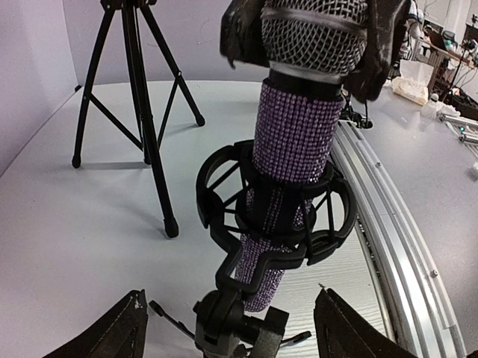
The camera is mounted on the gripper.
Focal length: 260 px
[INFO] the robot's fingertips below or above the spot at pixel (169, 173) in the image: below
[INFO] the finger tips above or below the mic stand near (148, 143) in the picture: below
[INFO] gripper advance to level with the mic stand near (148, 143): 22.4 centimeters
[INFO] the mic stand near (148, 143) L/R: left
